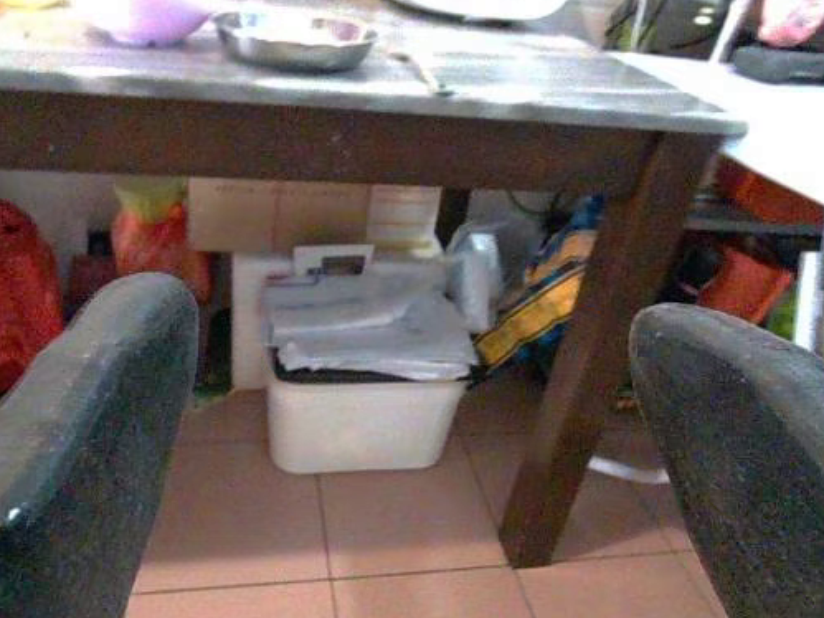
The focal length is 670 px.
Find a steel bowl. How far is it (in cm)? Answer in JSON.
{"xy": [291, 50], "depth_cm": 55.5}
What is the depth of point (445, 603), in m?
0.948
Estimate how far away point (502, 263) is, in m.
1.218
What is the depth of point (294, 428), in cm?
105.5
